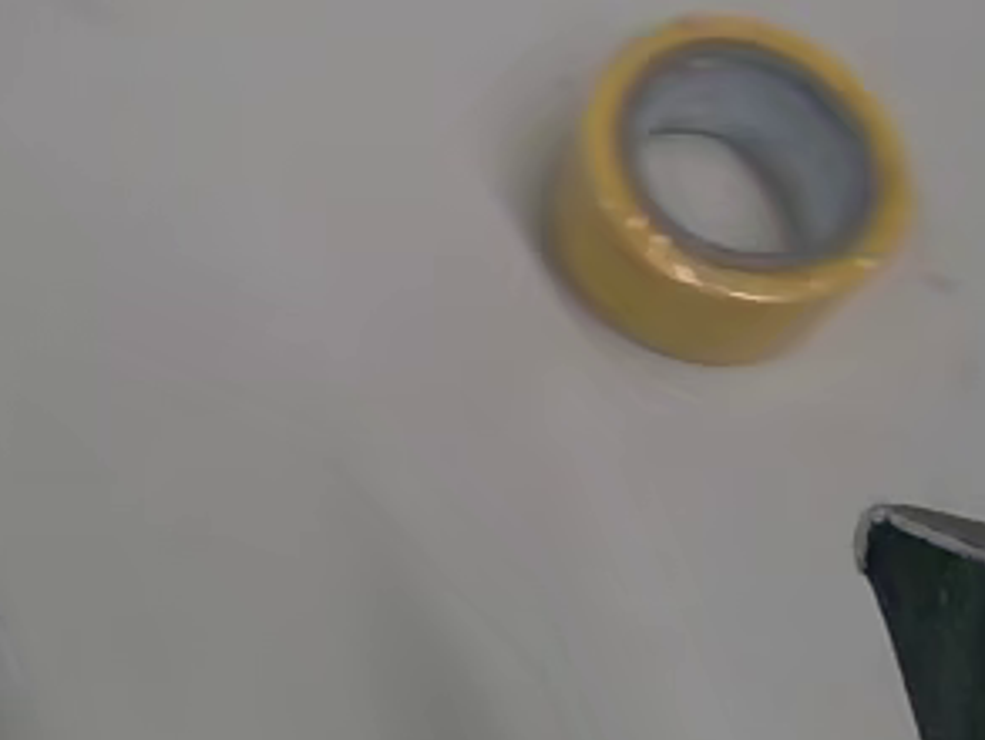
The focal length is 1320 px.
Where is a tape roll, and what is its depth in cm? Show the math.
Location: (734, 79)
Edge pixels: (598, 312), (843, 67)
Span in the image = sqrt((843 - 598)^2 + (312 - 67)^2) = 346 px
Actual span: about 4.9 cm
Distance = focal length * actual span / span in the image = 1320 * 4.9 / 346 = 18.7 cm
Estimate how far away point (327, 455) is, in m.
0.170
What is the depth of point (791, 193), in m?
0.190
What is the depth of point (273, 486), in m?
0.167
